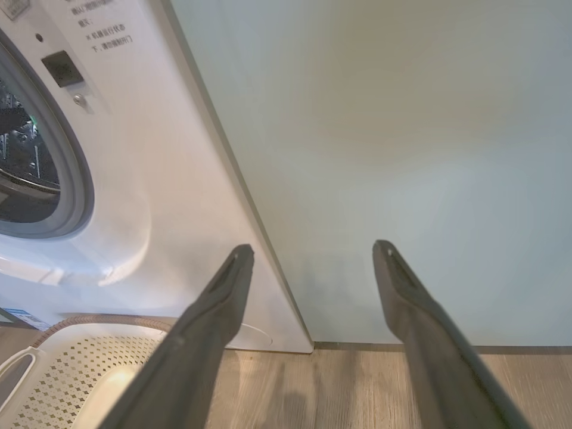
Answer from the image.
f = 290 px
For this image, determine the depth of the pale green cabinet panel at (440, 149). Use cm. Answer: ~18.4 cm
I'm trying to tell which is farther from the camera, the machine at (130, 149) or the spot at (106, 85). Answer: the machine at (130, 149)
depth from camera for the spot at (186, 135)
Use cm. Answer: ~21.5 cm
checking depth order, the spot at (193, 395) or the spot at (51, 43) nearer the camera? Answer: the spot at (193, 395)
Of the spot at (0, 300) and the spot at (369, 120), which lies nearer to the camera? Answer: the spot at (369, 120)
